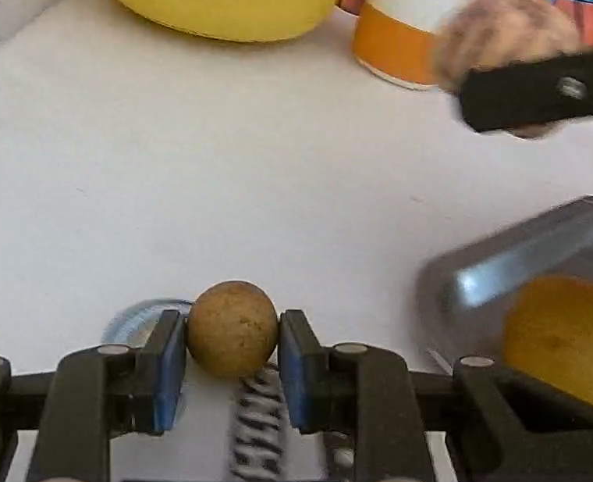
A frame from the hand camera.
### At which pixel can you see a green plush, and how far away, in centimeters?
no green plush in this image

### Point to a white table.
(71, 175)

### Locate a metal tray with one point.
(578, 245)

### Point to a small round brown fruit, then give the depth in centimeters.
(232, 329), 13.9 cm

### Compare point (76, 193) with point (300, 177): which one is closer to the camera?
point (76, 193)

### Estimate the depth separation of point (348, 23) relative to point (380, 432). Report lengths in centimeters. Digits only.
38.5

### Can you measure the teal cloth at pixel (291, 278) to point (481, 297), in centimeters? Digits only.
can't see any teal cloth

